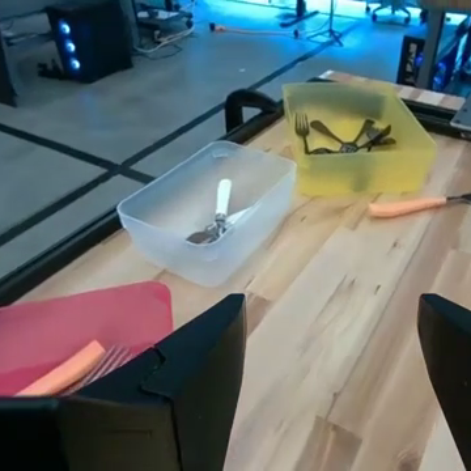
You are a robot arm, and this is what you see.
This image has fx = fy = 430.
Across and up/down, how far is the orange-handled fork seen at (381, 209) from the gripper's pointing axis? Right by 9.9 cm, then down by 9.2 cm
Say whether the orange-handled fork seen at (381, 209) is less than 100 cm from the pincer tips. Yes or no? Yes
